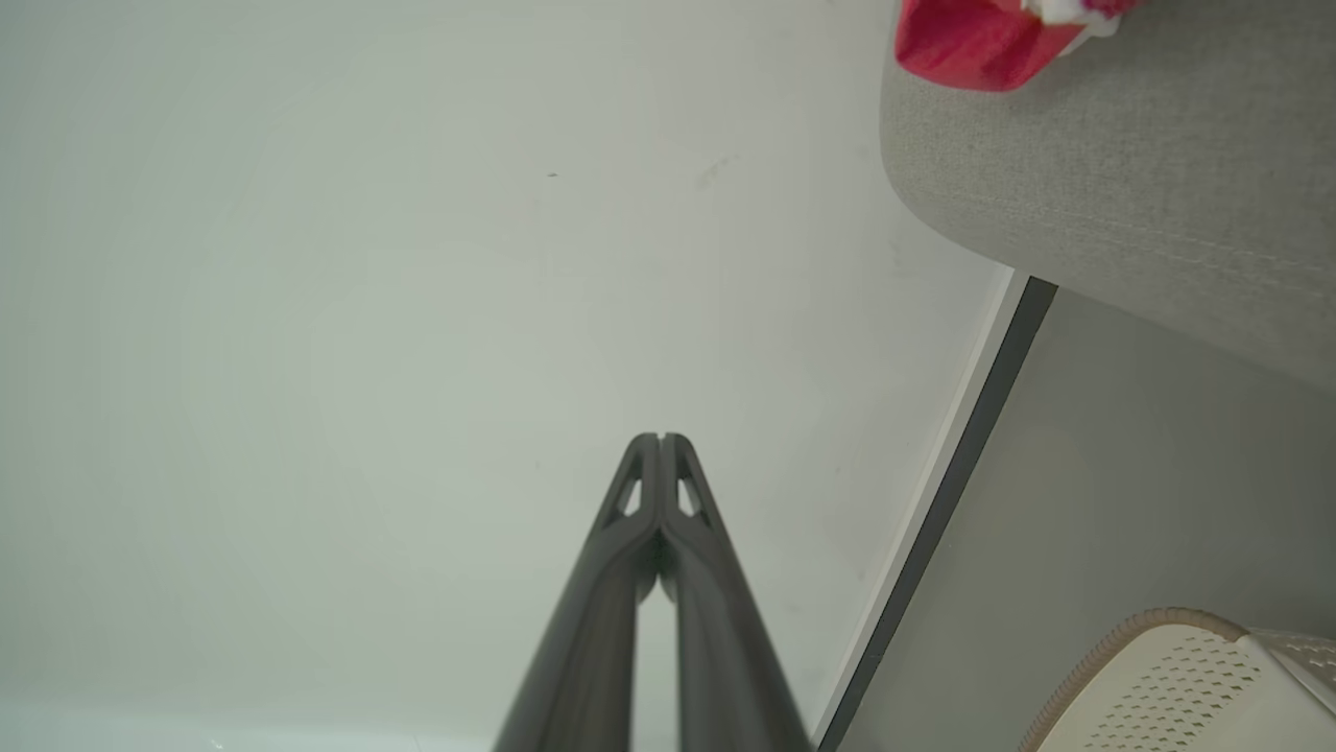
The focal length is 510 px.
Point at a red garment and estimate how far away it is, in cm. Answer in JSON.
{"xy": [976, 45], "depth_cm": 19.0}
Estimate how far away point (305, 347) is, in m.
0.579
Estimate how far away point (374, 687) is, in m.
0.858
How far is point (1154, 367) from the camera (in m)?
0.457
